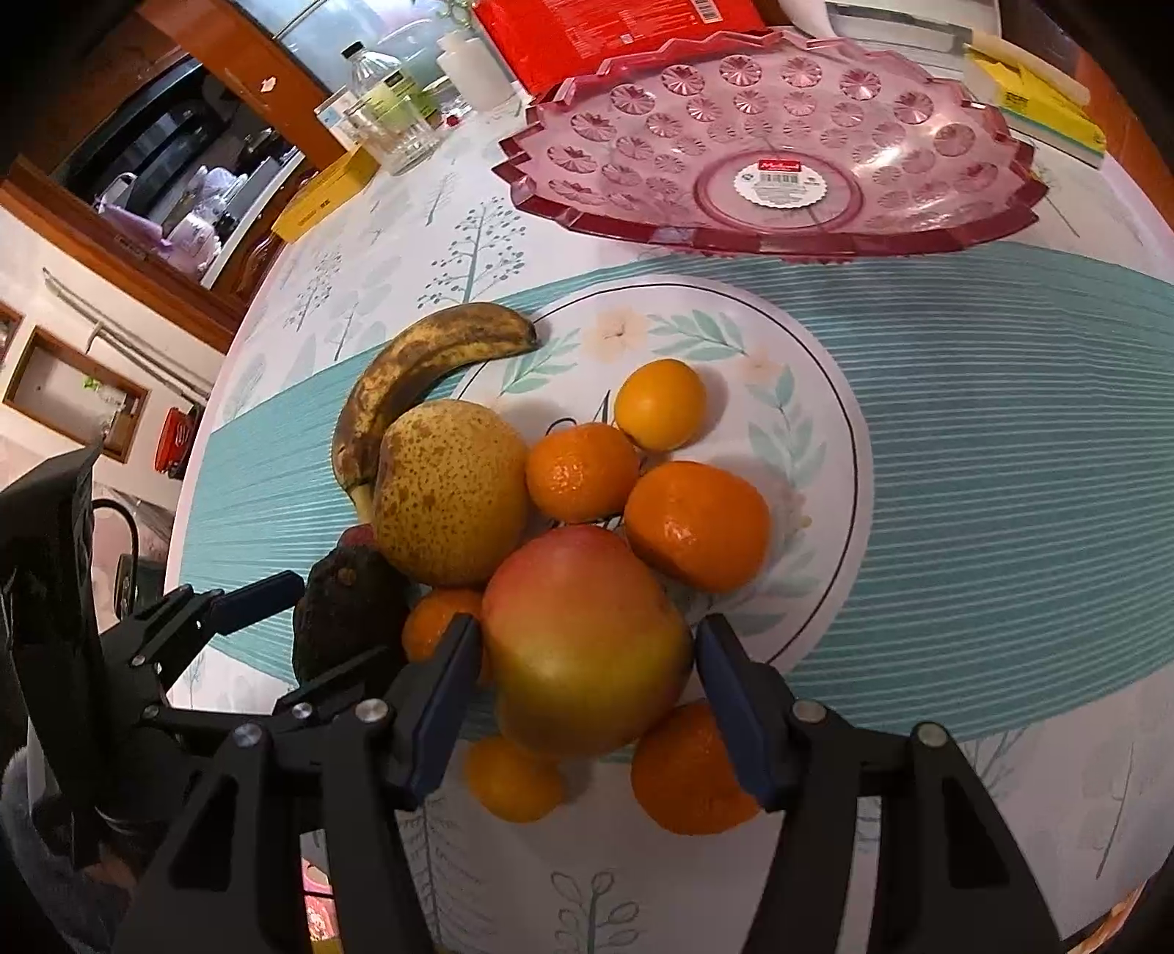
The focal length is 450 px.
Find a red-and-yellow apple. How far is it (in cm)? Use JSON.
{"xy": [588, 639], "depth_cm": 9.5}
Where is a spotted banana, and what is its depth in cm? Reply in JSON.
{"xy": [426, 368], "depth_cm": 21.6}
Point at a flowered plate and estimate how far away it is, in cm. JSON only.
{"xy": [808, 412], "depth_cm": 15.5}
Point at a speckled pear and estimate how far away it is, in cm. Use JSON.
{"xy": [452, 492], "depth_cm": 14.0}
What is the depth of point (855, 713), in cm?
11.9
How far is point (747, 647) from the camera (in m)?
0.141
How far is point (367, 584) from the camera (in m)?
0.146
